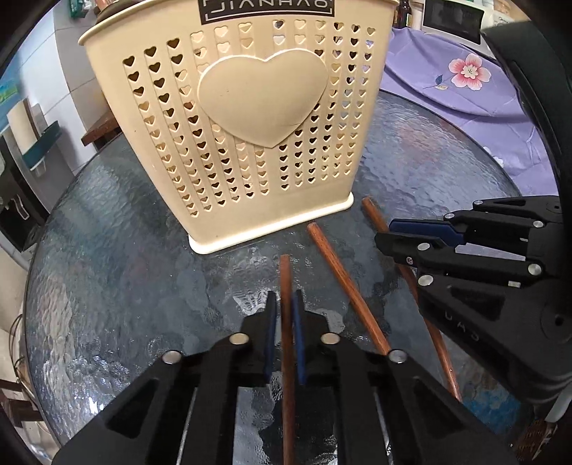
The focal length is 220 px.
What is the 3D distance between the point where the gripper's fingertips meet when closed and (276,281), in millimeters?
14

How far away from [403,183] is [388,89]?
22.37 inches

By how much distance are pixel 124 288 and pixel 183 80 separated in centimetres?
15.4

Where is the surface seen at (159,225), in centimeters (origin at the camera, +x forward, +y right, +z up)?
(17.3, -11.3, 1.3)

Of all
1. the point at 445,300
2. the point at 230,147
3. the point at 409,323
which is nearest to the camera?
the point at 445,300

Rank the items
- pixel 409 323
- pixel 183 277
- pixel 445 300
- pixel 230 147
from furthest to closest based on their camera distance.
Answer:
pixel 183 277 → pixel 409 323 → pixel 230 147 → pixel 445 300

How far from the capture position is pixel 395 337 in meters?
0.113

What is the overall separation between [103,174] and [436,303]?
1.333ft

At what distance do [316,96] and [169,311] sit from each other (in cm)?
15.4

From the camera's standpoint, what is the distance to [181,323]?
0.124m

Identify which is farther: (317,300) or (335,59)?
(317,300)

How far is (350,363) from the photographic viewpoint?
65 millimetres

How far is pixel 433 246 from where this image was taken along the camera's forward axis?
10.0 centimetres

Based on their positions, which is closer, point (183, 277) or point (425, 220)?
point (425, 220)

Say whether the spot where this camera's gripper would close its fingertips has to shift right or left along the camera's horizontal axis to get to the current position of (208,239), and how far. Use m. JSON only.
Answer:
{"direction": "left", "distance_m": 0.053}

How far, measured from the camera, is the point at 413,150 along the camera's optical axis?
22.8 cm

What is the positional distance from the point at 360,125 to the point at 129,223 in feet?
0.705

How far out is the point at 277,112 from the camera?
88 millimetres

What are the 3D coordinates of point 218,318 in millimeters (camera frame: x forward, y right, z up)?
(126, -42, -49)

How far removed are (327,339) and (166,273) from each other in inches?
4.93

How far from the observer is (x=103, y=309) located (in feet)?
0.416

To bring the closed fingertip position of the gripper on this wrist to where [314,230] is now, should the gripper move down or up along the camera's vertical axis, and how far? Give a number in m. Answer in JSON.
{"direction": "up", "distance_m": 0.042}

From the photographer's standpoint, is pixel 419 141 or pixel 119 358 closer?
pixel 119 358

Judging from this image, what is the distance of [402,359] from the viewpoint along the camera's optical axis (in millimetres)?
63

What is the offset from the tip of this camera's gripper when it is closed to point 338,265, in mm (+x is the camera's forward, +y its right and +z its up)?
(8, 34, 19)

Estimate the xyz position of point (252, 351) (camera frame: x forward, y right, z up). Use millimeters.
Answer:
(77, -13, -43)

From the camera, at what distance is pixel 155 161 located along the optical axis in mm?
85
